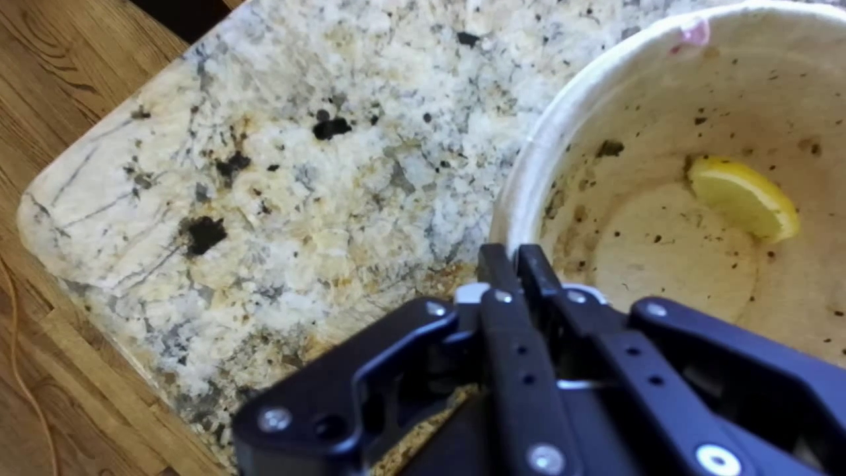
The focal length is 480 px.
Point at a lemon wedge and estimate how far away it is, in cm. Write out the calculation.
Location: (743, 198)
Edge pixels: (690, 161), (797, 231)
Apparent size = √((797 - 690)² + (231 - 161)²) = 128 px
Actual size ≈ 5.7 cm
Depth = focal length × actual size / apparent size = 480 × 5.7 / 128 = 21.4 cm
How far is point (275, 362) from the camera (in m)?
0.237
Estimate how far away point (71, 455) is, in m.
1.170
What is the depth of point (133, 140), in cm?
22.6
